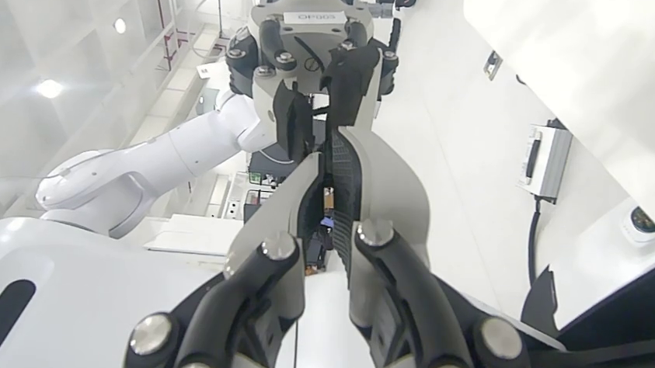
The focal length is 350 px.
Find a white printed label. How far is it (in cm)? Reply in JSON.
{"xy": [289, 16], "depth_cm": 19.9}
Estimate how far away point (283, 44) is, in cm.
18.6
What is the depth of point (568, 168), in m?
1.170
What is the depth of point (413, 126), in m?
2.680
